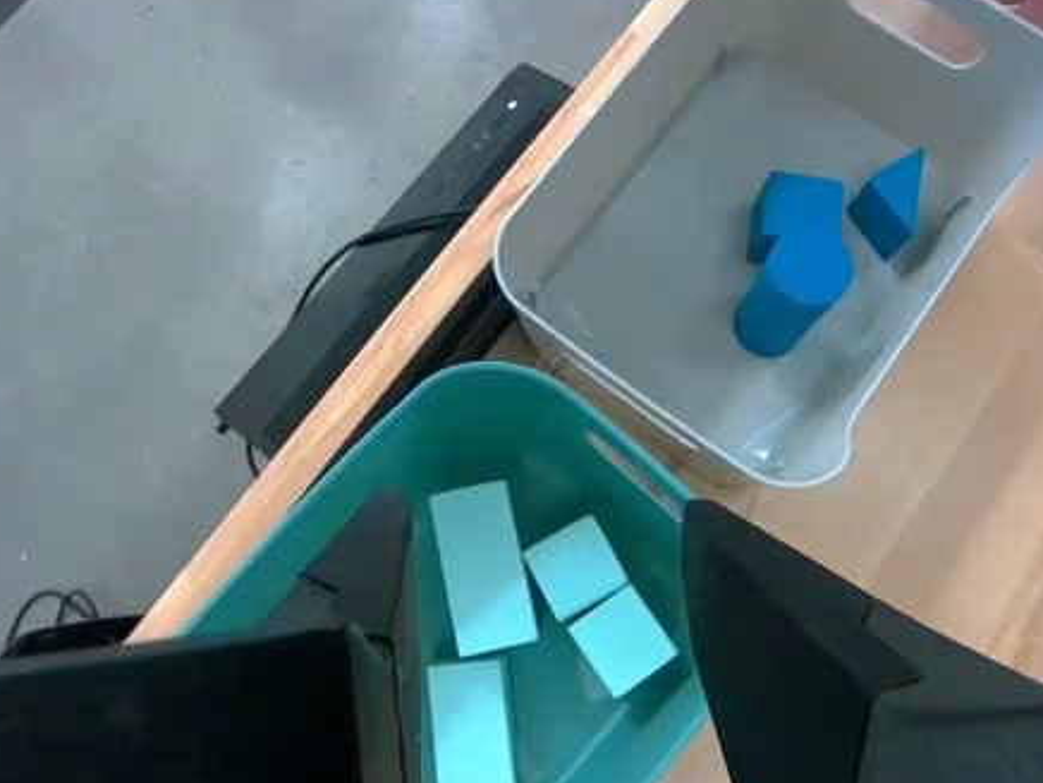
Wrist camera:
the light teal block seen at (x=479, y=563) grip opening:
2.9 cm.
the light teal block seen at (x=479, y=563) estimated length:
5.8 cm.
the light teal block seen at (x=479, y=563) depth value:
28.4 cm.
